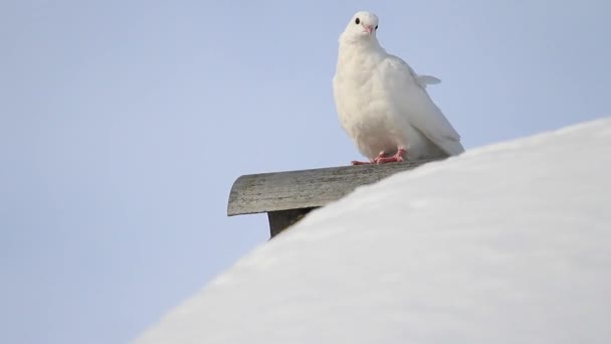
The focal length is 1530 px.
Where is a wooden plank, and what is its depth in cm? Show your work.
Pixel: (306, 187)
Endpoints: (229, 201), (438, 159)
Span in pixels = √((438 − 229)² + (201 − 159)²) = 213 px
Physical span ≈ 32.0 cm
Distance from the camera = focal length × physical span ÷ span in pixels = 1530 × 32.0 ÷ 213 = 229.9 cm
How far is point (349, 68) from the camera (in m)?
3.21
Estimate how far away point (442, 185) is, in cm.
144.7
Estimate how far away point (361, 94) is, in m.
3.20
